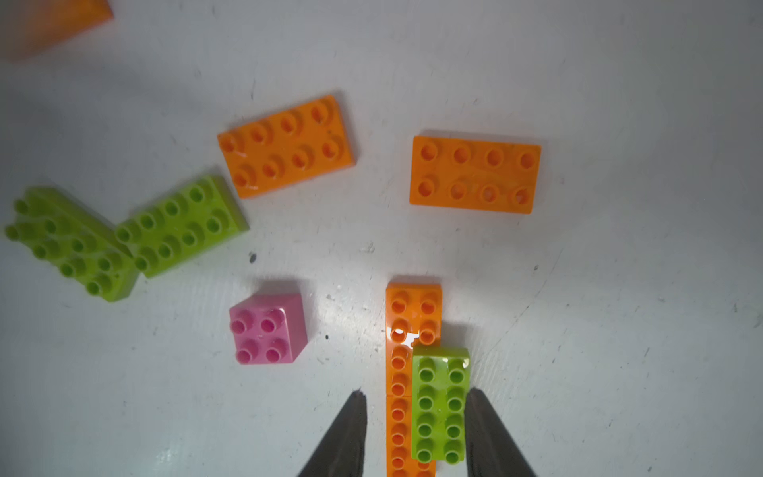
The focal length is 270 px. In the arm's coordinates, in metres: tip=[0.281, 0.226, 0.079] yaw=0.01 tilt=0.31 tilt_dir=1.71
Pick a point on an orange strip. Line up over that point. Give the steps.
Orange strip: pixel (398, 371)
Spot straight below the gripper: (400, 328)
Error right in the picture: about 0.000 m
Error up in the picture: about -0.024 m
Picture right, in the arm's axes = (cos(yaw), sin(yaw)) = (cos(0.01), sin(0.01)) = (1.000, 0.010)
Picture up, in the arm's axes = (-sin(yaw), cos(yaw)) = (-0.010, 1.000)
Move = error right * picture right + error up * picture up = 0.000 * (1.000, 0.010) + (-0.024) * (-0.010, 1.000) = (0.000, -0.024) m
New position = tip + move = (0.281, 0.226) + (0.000, -0.024) = (0.281, 0.202) m
Length of the move = sqrt(0.000^2 + (-0.024)^2) = 0.024 m
Already lined up (within 0.02 m)? 0.024 >= 0.02, so no
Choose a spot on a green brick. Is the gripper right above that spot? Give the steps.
Green brick: pixel (440, 404)
Spot straight below the gripper: (400, 328)
Error right in the picture: about 0.023 m
Error up in the picture: about -0.038 m
Picture right, in the arm's axes = (cos(yaw), sin(yaw)) = (cos(0.01), sin(0.01)) = (1.000, 0.010)
Picture up, in the arm's axes = (-sin(yaw), cos(yaw)) = (-0.010, 1.000)
Move = error right * picture right + error up * picture up = 0.023 * (1.000, 0.010) + (-0.038) * (-0.010, 1.000) = (0.023, -0.038) m
New position = tip + move = (0.281, 0.226) + (0.023, -0.038) = (0.304, 0.188) m
Length of the move = sqrt(0.023^2 + (-0.038)^2) = 0.044 m
Lined up (within 0.02 m)? 0.044 >= 0.02, so no
